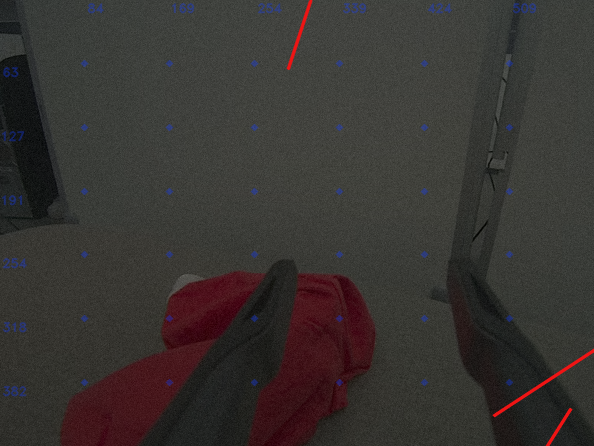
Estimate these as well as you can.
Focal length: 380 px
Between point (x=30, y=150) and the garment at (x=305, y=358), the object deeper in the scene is point (x=30, y=150).
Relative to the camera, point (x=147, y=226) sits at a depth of 96.6 cm.
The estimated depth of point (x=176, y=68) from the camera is 78.1 cm.
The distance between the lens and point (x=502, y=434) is 6.4 cm.
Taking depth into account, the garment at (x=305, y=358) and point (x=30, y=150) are 152.5 cm apart.
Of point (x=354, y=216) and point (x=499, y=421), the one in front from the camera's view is point (x=499, y=421).
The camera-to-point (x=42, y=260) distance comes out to 51.9 cm.
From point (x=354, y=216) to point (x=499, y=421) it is 65.9 cm.
